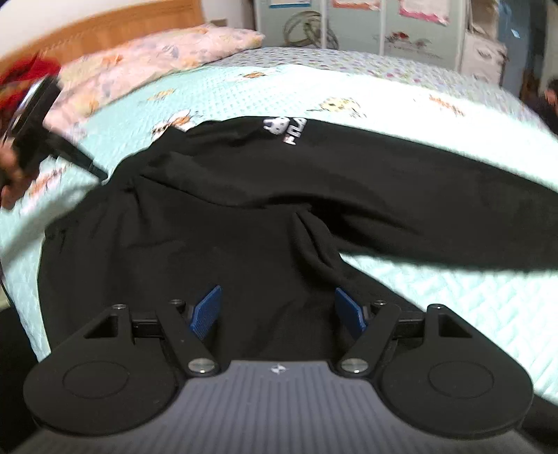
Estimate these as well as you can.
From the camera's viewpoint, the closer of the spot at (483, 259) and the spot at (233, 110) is the spot at (483, 259).
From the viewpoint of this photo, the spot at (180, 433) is 3.6 cm away.
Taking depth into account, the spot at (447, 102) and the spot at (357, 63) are 56.6 cm apart.
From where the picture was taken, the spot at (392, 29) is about 171.1 cm away.
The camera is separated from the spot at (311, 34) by 211.9 cm.
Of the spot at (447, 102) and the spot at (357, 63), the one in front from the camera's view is the spot at (447, 102).
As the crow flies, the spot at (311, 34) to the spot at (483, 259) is 280.9 cm.
